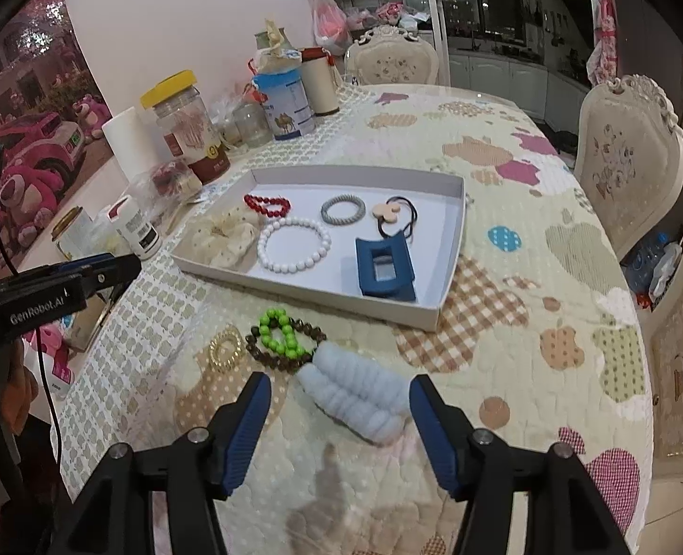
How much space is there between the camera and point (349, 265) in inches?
11.79

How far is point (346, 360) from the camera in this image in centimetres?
19.2

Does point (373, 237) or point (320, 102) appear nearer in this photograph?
point (373, 237)

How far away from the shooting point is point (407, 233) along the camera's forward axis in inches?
12.42

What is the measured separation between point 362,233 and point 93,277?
0.27 m

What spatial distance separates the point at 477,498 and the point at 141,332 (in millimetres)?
383

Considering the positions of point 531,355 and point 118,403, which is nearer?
point 531,355

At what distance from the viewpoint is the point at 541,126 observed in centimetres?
227.0

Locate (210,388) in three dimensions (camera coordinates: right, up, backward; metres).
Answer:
(-0.123, -0.102, -0.235)

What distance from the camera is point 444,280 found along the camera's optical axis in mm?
265

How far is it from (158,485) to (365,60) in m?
1.64

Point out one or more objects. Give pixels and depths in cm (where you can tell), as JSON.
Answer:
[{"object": "patterned cloth", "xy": [515, 124], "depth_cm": 51.1}, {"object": "white tray", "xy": [449, 265]}, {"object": "gold ring bracelet", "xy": [225, 347]}]

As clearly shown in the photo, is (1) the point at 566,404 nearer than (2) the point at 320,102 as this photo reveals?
Yes

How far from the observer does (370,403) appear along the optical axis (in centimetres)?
17.1

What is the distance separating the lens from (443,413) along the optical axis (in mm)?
85

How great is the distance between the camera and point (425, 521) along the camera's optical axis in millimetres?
137

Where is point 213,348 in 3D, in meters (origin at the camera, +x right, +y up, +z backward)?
(-0.130, -0.070, -0.264)

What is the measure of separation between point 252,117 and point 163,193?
281 millimetres
